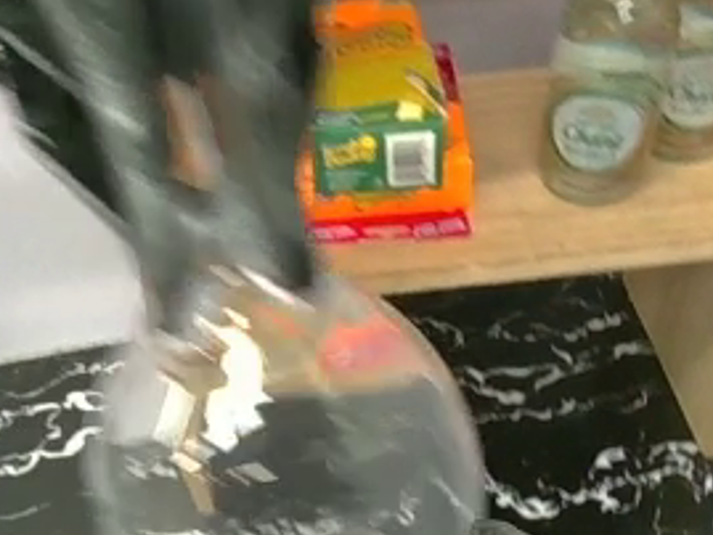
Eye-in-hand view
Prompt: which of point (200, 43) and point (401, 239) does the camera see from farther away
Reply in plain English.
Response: Of point (200, 43) and point (401, 239), the camera is farther from point (401, 239).

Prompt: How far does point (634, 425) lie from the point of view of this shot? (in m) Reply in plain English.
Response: The distance from the camera to point (634, 425) is 0.817 m.

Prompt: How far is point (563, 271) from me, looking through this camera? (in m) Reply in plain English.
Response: The camera depth at point (563, 271) is 0.644 m.

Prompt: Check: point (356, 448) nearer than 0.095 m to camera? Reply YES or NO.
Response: NO

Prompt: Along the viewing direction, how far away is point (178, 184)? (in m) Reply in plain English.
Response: Looking through the camera, point (178, 184) is about 0.148 m away.

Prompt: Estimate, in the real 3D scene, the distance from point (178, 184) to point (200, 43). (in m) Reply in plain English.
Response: The 3D distance between point (178, 184) and point (200, 43) comes to 0.021 m.

